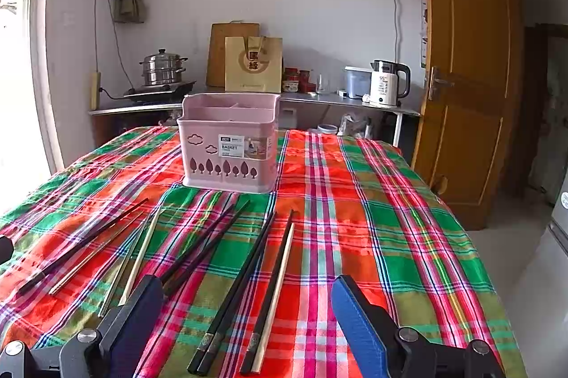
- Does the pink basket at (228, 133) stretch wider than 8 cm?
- Yep
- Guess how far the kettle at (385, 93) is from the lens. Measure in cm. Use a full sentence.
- From where the picture was taken, the kettle at (385, 93) is about 113.7 cm away.
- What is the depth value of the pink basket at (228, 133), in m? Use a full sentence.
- Measured from the camera, the pink basket at (228, 133) is 0.388 m away.
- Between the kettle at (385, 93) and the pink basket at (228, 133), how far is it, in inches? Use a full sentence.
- The pink basket at (228, 133) and the kettle at (385, 93) sit about 44.4 in from each other.
